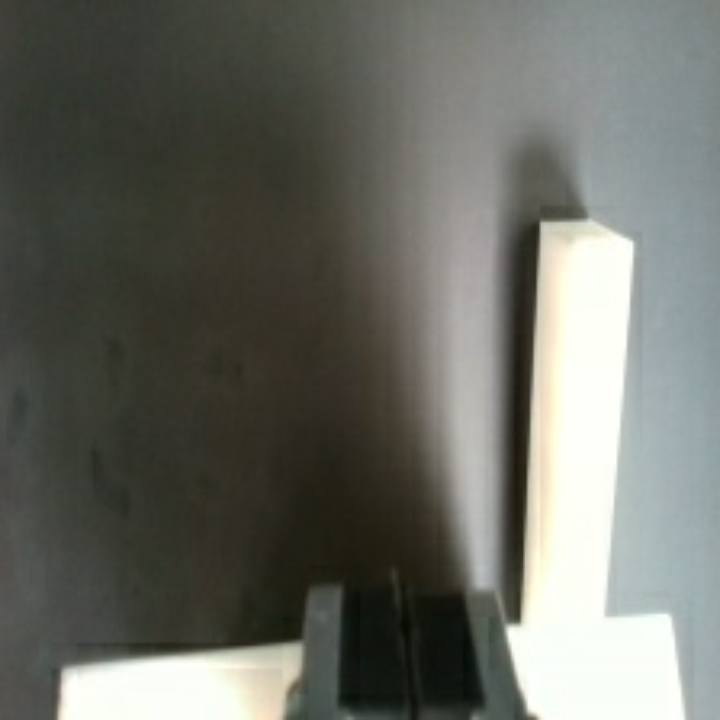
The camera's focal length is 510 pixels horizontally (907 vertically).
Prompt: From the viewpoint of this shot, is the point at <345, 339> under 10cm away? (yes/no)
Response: No.

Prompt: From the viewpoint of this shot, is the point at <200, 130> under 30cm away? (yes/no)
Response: Yes.

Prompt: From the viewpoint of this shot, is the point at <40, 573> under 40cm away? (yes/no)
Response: Yes.

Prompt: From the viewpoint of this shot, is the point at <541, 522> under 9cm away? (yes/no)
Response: No.

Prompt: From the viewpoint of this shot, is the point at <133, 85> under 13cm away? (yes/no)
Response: No.

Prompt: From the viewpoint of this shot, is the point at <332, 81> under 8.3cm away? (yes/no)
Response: No.

